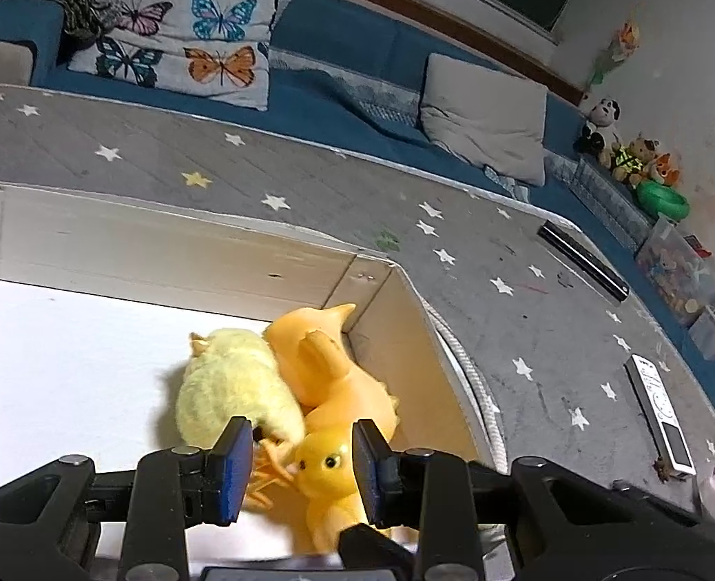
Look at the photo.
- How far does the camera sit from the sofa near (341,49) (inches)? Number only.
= 69.2
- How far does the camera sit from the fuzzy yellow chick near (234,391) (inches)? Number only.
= 8.4
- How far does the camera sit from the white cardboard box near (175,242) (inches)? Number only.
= 10.8
